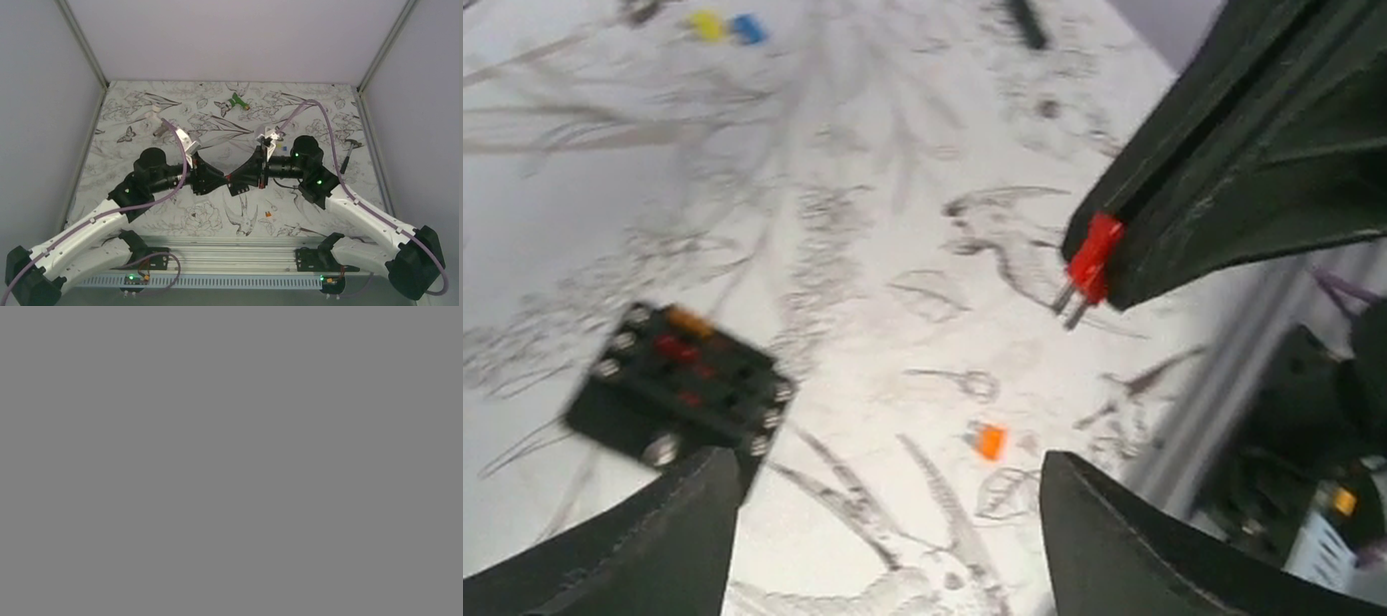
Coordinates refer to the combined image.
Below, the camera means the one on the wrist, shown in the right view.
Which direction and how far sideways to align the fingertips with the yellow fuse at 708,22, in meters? 0.103 meters left
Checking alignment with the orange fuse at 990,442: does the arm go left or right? right
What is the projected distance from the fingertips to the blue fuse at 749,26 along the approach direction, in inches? 14.8 inches
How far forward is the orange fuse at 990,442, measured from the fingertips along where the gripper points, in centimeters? 15.9 centimeters
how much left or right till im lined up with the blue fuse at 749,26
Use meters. 0.082 meters left
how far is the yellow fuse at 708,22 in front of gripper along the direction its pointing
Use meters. 0.367 meters
